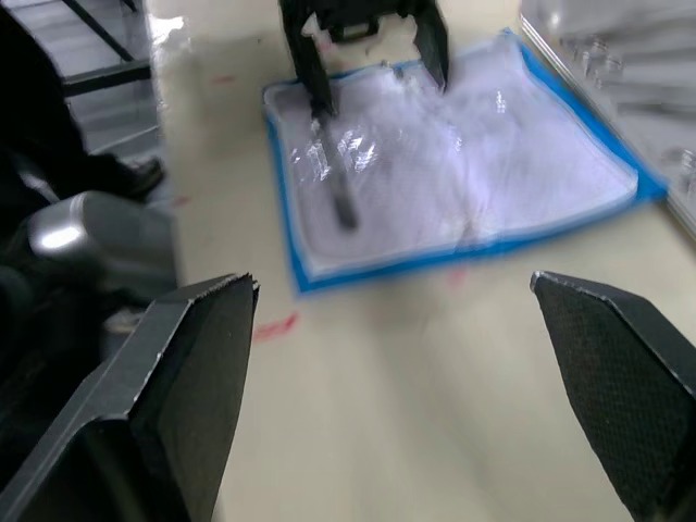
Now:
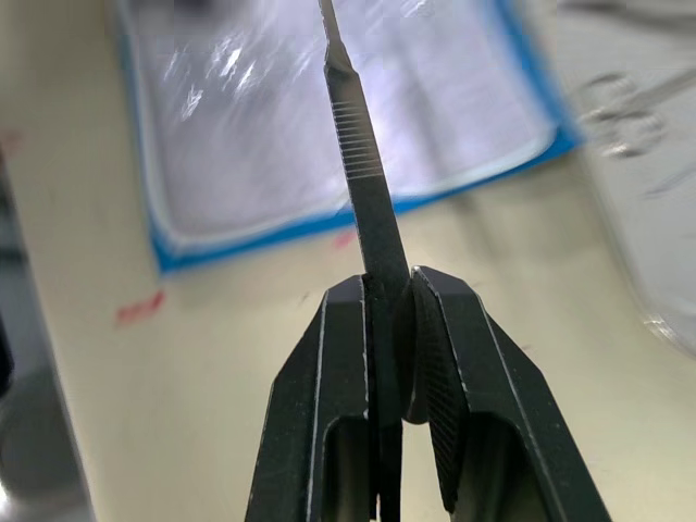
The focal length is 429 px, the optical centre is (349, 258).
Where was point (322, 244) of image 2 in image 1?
[440, 275]
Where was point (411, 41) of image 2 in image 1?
[500, 127]
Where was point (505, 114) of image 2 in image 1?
[591, 174]
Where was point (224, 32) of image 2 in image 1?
[349, 126]
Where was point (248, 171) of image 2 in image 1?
[372, 217]
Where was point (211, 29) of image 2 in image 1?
[339, 125]
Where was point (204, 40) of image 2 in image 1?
[334, 131]
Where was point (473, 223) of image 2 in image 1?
[579, 258]
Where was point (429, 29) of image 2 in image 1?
[513, 119]
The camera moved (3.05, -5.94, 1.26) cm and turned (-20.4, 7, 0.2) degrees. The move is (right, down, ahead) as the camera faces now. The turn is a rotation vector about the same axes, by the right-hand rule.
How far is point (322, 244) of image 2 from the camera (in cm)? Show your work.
Match in image 1: (440, 275)
Lens distortion: small
With the camera's turn undone = (440, 275) rotated by (20.4, -7, -0.2) degrees = (389, 118)
Parallax in y = 118 − 244 = -126 px
Pixels from centre = 118 − 258 = -140 px
Depth = (focal length × move down − pixels from centre × move ahead) ÷ parallax = (429 × (-5.94) − (-140) × 1.26) ÷ (-126) = (-2548.26 − (-176.4)) ÷ (-126) = -2371.86 ÷ (-126) = 18.8 cm
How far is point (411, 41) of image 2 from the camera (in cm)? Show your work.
Match in image 1: (500, 127)
Lens distortion: small
With the camera's turn undone = (500, 127) rotated by (20.4, -7, -0.2) degrees = (465, -60)
Parallax in y = -60 − 41 = -101 px
Pixels from centre = -60 − 258 = -318 px
Depth = (focal length × move down − pixels from centre × move ahead) ÷ parallax = (429 × (-5.94) − (-318) × 1.26) ÷ (-101) = (-2548.26 − (-400.68)) ÷ (-101) = -2147.58 ÷ (-101) = 21.3 cm
